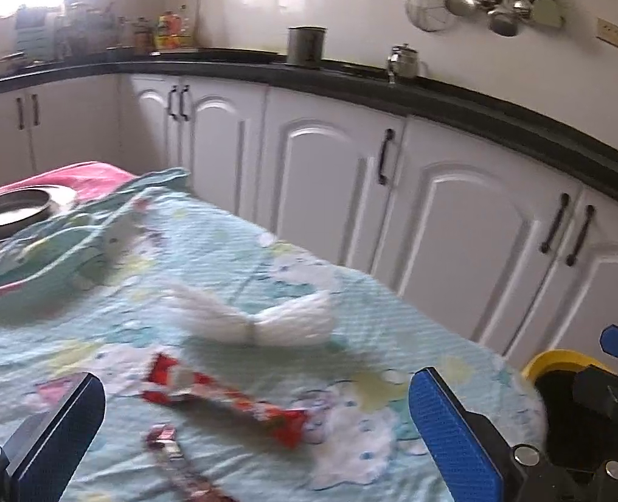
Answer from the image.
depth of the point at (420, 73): 120 centimeters.
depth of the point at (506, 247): 71 centimeters.
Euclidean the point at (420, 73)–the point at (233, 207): 81 centimeters.
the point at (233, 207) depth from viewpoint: 118 centimeters.
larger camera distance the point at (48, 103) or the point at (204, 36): The point at (204, 36).
